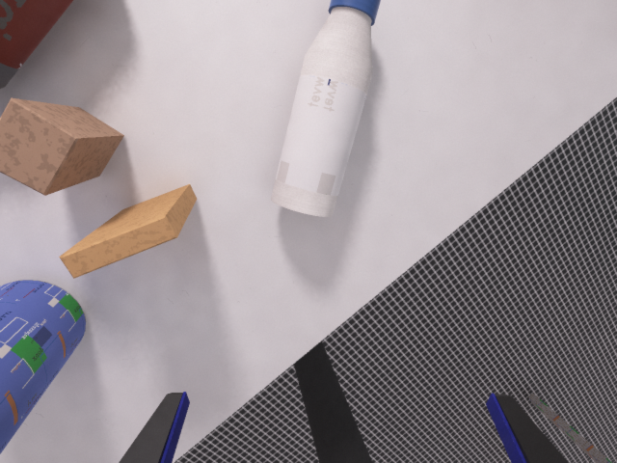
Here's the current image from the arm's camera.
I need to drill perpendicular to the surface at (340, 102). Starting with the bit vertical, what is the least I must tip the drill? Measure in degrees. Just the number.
4
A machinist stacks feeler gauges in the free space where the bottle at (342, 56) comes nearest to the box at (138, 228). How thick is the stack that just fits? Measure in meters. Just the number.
0.05
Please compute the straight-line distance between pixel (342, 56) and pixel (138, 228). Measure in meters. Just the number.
0.15
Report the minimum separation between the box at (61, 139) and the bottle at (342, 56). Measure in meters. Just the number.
0.10
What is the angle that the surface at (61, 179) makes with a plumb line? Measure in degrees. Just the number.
0
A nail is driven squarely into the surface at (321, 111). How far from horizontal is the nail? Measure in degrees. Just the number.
69
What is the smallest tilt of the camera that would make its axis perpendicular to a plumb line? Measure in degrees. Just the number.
69
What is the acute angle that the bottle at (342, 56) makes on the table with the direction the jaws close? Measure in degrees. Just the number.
75
